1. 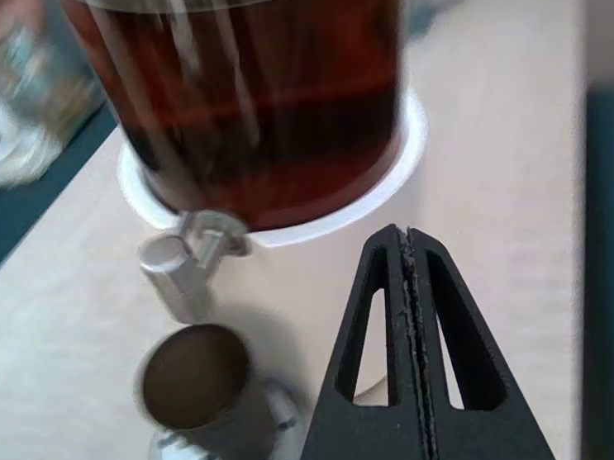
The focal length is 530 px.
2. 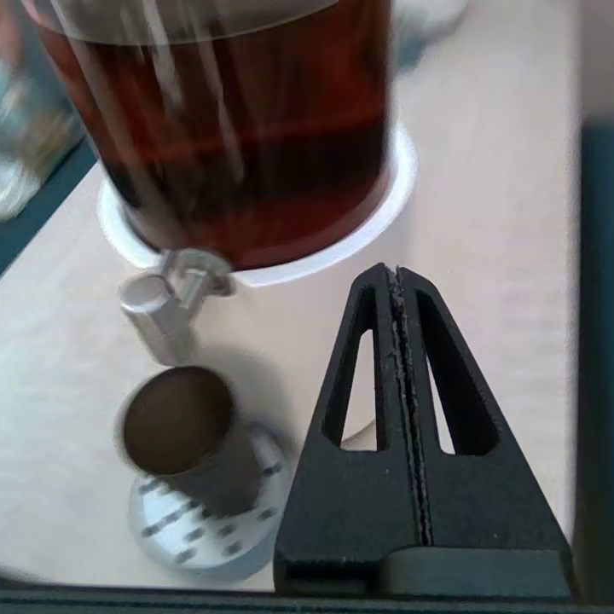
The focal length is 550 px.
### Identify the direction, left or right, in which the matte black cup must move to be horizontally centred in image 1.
right

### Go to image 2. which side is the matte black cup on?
left

